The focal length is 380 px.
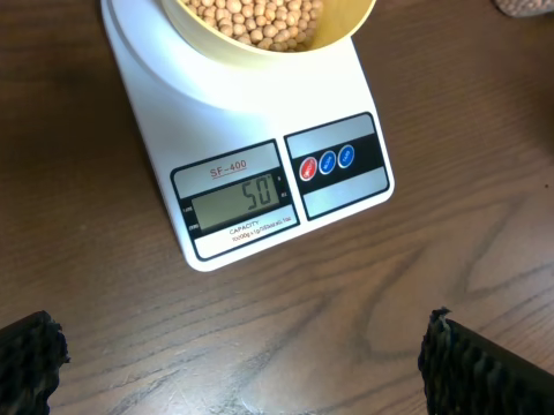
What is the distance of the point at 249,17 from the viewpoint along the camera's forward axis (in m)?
0.20

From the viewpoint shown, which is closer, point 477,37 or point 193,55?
point 193,55

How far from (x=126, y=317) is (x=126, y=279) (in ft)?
0.07

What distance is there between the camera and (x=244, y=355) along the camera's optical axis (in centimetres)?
23.0

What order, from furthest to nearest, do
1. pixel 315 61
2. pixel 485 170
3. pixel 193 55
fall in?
pixel 485 170
pixel 315 61
pixel 193 55

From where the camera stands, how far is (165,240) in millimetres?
220

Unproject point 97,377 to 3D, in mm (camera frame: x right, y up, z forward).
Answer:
(-100, -94, 199)

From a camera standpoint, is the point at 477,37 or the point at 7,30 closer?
the point at 7,30

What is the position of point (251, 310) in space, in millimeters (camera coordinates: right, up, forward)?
(-17, -65, 235)

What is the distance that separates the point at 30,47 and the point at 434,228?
295 millimetres

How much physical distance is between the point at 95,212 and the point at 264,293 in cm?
11.4

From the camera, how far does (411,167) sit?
0.29 meters

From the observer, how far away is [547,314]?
12.86 inches

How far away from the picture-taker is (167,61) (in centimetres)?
19.4

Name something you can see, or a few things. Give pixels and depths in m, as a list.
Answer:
- scale (254, 163): 0.223 m
- bowl (271, 24): 0.202 m

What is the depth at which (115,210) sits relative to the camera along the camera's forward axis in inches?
8.31

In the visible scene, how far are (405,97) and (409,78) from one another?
16mm

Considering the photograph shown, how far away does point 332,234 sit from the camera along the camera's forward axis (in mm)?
261
